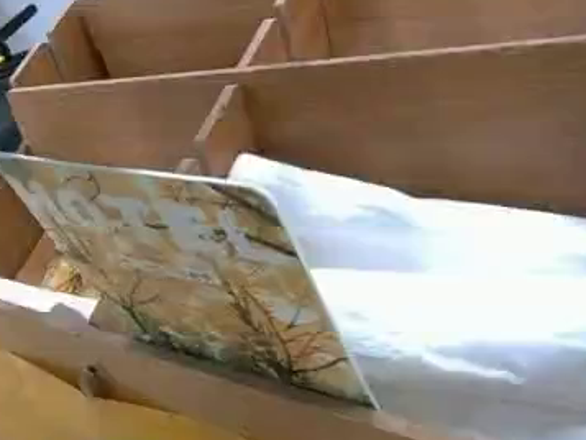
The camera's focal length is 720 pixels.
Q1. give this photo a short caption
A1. patterned card in a wooden box

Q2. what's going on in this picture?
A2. a card with a branch pattern and pale lettering is leaning in a divided wooden box, with some shiny white material in the compartment beside it.

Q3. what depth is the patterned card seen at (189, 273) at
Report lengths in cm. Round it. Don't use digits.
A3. eleven centimetres

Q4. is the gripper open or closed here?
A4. can't tell, the gripper's jaws aren't clearly visible in this photo.

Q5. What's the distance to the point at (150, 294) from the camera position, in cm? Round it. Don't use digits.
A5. twelve centimetres

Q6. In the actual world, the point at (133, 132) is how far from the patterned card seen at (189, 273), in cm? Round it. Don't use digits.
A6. twelve centimetres

